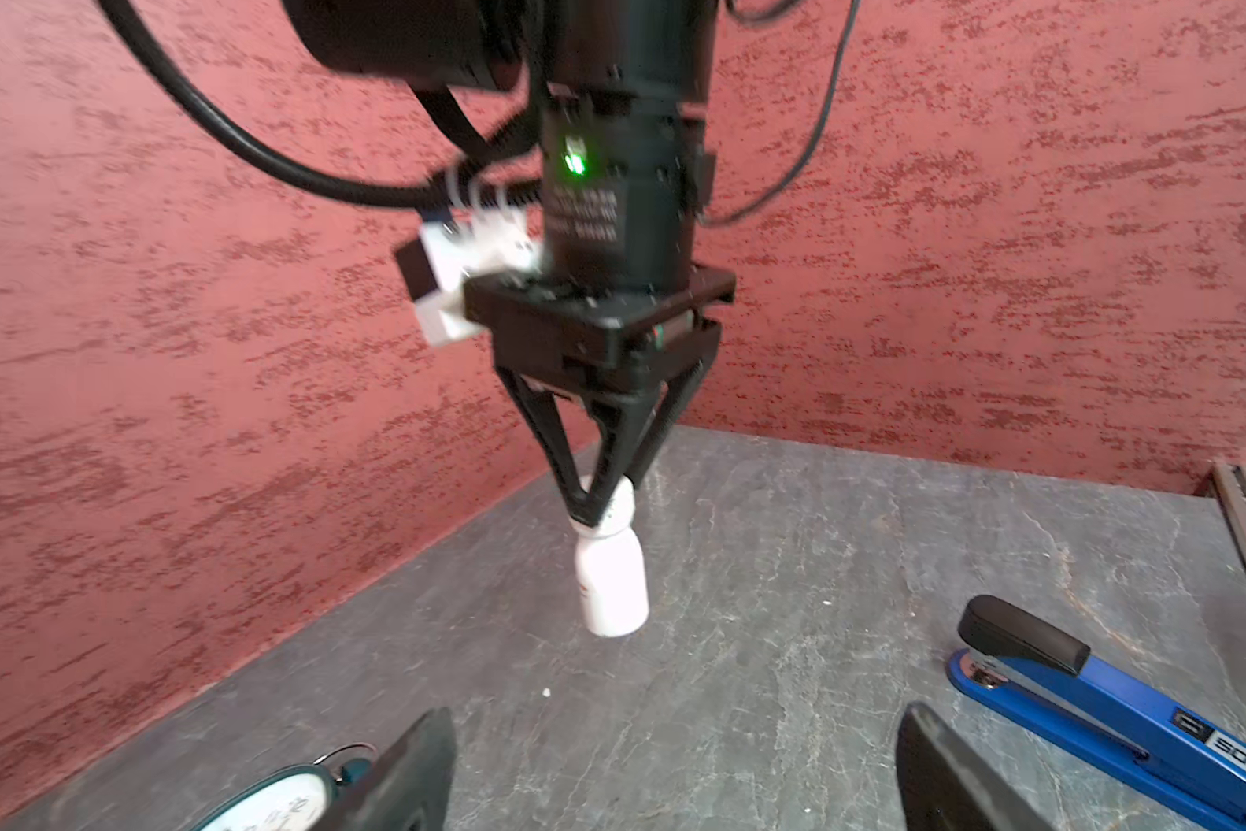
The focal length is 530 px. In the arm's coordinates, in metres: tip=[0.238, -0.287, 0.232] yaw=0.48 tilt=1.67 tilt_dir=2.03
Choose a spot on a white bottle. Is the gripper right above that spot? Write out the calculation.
White bottle: pixel (609, 551)
Where the gripper would land: below the image
Gap right in the image ≈ -0.036 m
Gap up in the image ≈ 0.153 m
Image right, in the arm's axes = (cos(yaw), sin(yaw)) = (cos(0.48), sin(0.48)) = (0.887, 0.462)
Image up, in the arm's axes = (-sin(yaw), cos(yaw)) = (-0.462, 0.887)
Move = gap right × image right + gap up × image up = -0.036 × (0.887, 0.462) + 0.153 × (-0.462, 0.887) = (-0.103, 0.119) m
Target = tip + move = (0.238, -0.287) + (-0.103, 0.119) = (0.135, -0.168) m
Length of the move = √((-0.103)² + 0.119²) = 0.157 m
Lined up (within 0.02 m)? 0.157 ≥ 0.02, so no
